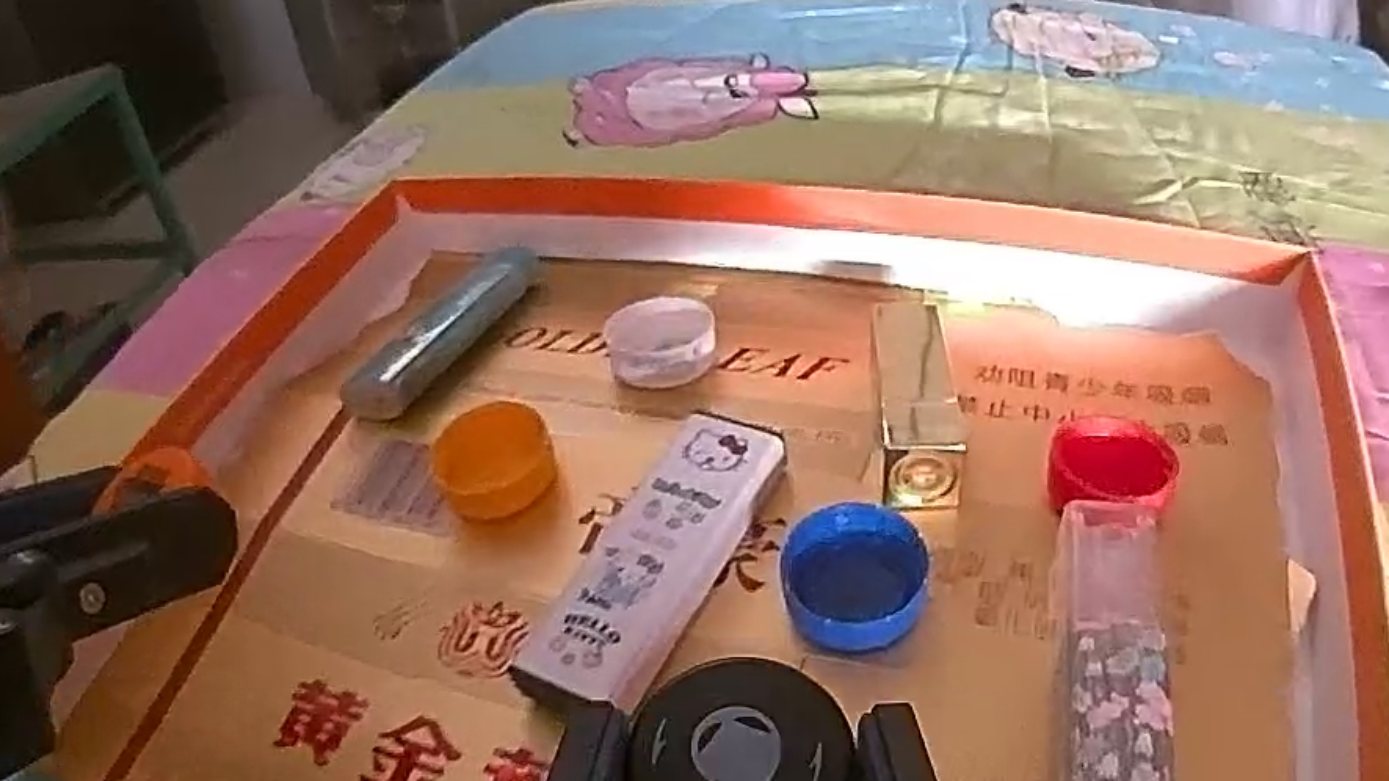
The black lid at (737, 753) is how far from the camera? (Unit: centimeters)
11.7 centimeters.
What distance is the blue cap at (850, 570) from the camera at? (Unit: centimeters)
19.8 centimeters.
How wide does the hand have to open to take the blue cap at (850, 570)? (Unit: centimeters)
3.0 centimeters.
